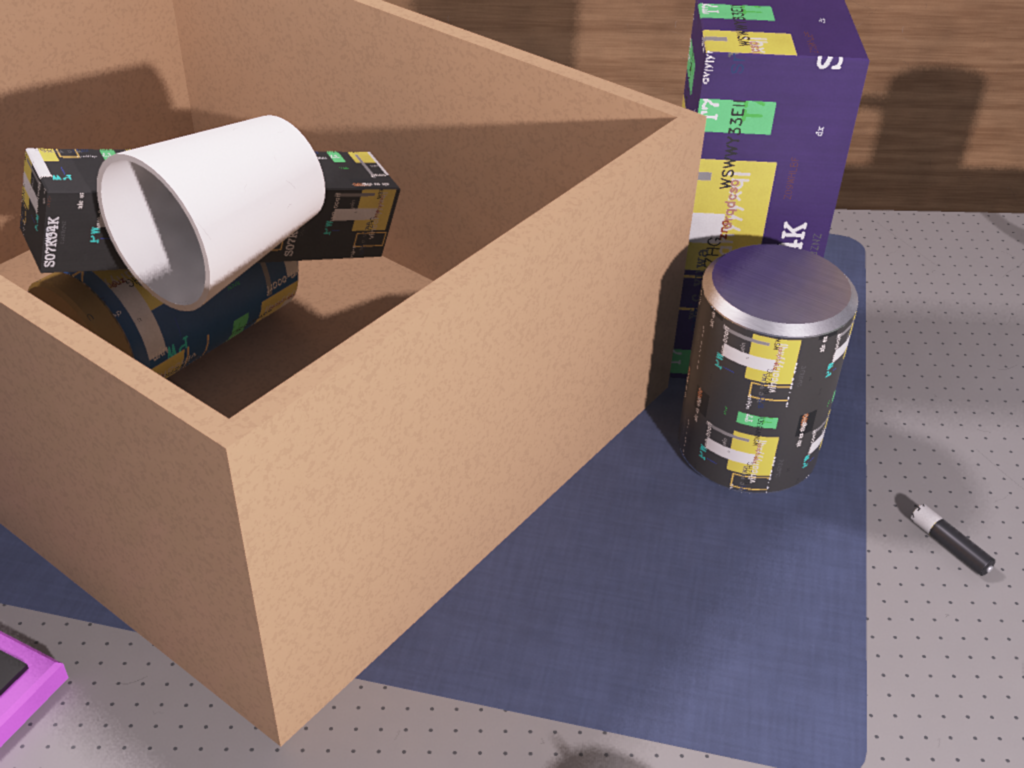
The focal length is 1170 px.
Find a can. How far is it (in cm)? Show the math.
Position in the image: (764, 366)
Endpoints: (730, 489), (791, 247)
Size in the image = √((791 - 730)² + (489 - 247)²) = 250 px
Real size ≈ 12.6 cm
Distance = focal length · real size / size in the image = 1170 · 12.6 / 250 = 59.0 cm
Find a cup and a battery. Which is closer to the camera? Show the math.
Cup: pixel (221, 199), depth ≈ 51.0 cm
Battery: pixel (953, 540), depth ≈ 57.3 cm
Compare the depths: 51.0 < 57.3
Closer: cup
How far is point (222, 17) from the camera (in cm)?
73.9
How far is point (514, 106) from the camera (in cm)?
62.1
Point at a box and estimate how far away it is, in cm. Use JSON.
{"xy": [766, 131], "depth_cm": 57.3}
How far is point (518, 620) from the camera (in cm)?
54.0
